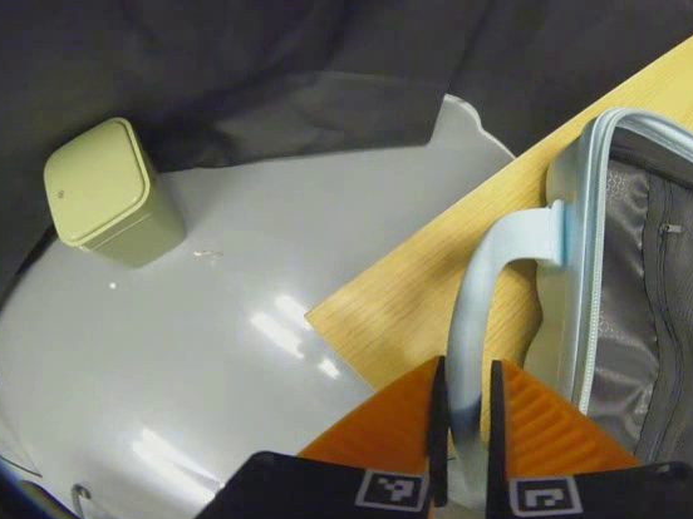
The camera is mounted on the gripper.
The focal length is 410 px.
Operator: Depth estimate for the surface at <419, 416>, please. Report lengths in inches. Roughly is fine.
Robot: 4 in.
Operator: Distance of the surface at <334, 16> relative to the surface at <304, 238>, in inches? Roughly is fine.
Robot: 18 in.
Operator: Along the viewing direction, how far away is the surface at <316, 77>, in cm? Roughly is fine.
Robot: 65 cm.
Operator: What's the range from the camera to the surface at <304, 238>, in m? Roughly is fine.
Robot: 0.80 m.
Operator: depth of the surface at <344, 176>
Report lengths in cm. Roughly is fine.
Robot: 83 cm.
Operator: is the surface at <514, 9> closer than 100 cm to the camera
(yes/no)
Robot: Yes.
